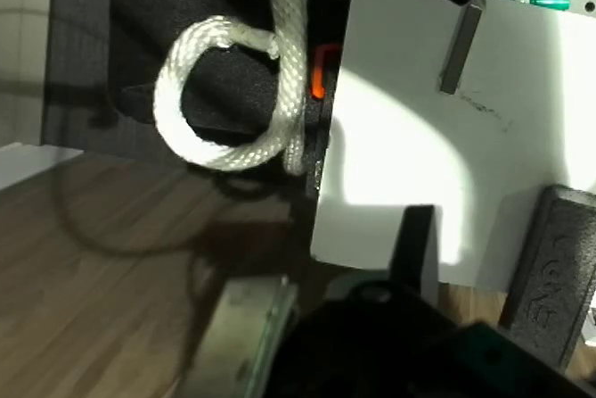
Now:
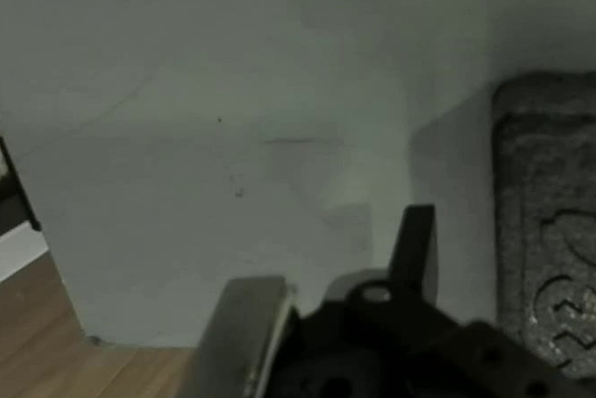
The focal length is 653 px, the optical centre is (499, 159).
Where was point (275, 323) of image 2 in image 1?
on the gripper
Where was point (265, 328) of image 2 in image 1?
on the gripper
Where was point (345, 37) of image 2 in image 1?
[501, 165]
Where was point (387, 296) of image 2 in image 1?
on the gripper
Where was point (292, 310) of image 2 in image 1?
on the gripper
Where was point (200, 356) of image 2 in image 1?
on the gripper
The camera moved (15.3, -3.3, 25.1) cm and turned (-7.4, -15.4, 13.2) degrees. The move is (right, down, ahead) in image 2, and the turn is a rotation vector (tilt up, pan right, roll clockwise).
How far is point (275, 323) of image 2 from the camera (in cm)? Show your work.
In image 1: it moves with the camera, so can't triangulate
Depth ≈ 10.3 cm
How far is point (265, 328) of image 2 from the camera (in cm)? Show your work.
In image 1: it moves with the camera, so can't triangulate
Depth ≈ 10.1 cm
